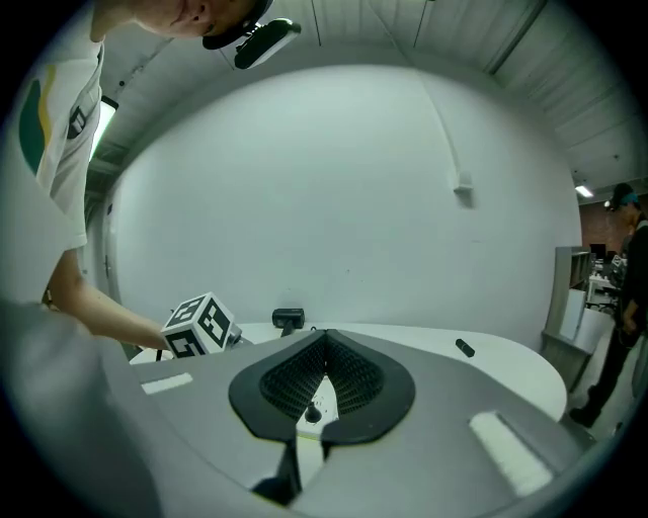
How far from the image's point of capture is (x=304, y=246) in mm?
602

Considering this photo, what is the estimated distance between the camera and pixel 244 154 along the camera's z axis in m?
0.618

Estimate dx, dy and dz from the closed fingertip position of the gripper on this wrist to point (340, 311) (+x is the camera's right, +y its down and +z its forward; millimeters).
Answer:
(63, 178, 493)

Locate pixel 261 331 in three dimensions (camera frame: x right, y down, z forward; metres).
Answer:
(-0.261, 0.307, 0.545)

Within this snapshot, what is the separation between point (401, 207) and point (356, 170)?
0.237 metres

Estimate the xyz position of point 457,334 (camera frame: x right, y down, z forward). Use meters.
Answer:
(0.474, 0.291, 0.417)

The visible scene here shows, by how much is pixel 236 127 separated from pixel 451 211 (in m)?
1.160

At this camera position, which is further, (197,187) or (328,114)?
(197,187)

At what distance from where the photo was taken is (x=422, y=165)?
54.1 cm

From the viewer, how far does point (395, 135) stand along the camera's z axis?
54.6 centimetres

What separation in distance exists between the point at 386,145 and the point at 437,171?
25.6 centimetres

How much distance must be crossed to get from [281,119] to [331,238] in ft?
2.152

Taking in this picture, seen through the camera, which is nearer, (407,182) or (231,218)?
(407,182)

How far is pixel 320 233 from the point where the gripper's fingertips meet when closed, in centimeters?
50.8

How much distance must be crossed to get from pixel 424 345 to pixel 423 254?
1.128 ft

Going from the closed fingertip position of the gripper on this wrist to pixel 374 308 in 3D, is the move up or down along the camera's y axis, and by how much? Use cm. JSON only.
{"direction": "down", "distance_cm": 16.4}

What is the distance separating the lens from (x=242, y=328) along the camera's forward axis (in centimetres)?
55.8

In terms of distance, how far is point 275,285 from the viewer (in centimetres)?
61.8

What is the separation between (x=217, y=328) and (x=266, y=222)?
1.680 ft

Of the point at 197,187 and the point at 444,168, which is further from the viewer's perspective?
the point at 197,187

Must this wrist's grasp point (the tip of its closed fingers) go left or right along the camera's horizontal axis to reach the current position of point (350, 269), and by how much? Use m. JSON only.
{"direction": "right", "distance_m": 0.100}

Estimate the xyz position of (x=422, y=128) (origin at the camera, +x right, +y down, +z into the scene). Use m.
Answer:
(0.455, -0.599, 0.528)

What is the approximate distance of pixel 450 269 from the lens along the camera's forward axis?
0.548 metres

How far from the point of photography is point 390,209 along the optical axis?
1.855 ft

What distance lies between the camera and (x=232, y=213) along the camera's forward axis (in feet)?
2.059
